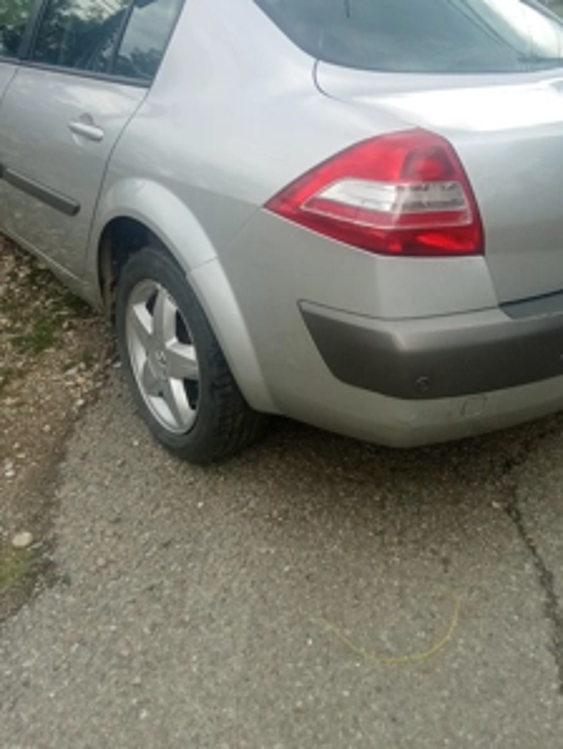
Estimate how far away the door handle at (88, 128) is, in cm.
230.6
